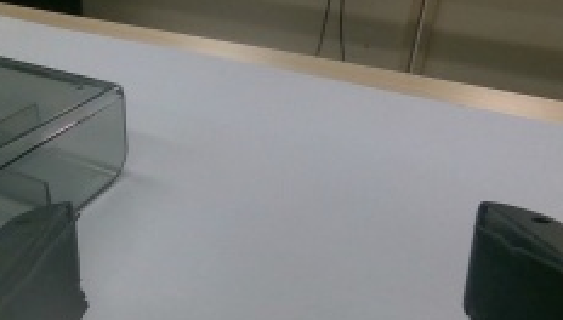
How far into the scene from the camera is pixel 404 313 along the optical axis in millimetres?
207

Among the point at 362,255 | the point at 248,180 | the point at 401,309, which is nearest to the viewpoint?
the point at 401,309

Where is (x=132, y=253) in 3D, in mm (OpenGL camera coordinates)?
(-65, -41, -223)

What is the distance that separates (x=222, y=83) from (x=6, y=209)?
0.706 ft

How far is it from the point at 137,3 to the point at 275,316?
164.1 centimetres

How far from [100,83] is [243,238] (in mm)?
105

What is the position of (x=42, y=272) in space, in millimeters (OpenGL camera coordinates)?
(-37, -17, -76)

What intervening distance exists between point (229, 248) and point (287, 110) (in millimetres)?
151

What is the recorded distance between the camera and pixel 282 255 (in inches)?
9.08

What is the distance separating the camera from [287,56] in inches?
20.77

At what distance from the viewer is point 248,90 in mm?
383

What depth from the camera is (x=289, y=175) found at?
29.0cm

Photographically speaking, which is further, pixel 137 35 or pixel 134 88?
pixel 137 35

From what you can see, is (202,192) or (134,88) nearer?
(202,192)

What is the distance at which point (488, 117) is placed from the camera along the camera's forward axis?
0.371 metres

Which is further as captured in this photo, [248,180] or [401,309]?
[248,180]

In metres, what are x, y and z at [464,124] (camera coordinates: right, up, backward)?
(0.117, 0.022, -0.358)

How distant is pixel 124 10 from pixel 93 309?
1.655 metres

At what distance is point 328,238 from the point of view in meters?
0.243

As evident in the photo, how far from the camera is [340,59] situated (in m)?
1.578

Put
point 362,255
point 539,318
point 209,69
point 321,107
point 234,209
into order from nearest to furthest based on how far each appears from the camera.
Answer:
point 539,318, point 362,255, point 234,209, point 321,107, point 209,69

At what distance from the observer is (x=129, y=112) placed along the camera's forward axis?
1.120ft

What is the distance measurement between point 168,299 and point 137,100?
0.190m
